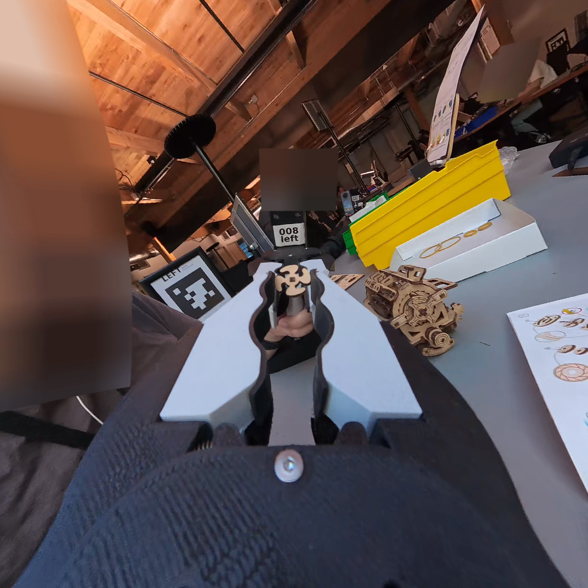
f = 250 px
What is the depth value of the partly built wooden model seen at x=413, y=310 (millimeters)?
Approx. 208 mm
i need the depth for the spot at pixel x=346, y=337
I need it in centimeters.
Approx. 8.7 cm
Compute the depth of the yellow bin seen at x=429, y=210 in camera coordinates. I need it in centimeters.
Approx. 47.4 cm
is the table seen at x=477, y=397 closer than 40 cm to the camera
Yes
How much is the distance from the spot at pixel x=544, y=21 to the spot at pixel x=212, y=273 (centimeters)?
Approx. 713.0 cm
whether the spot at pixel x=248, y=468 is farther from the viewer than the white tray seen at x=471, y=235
No
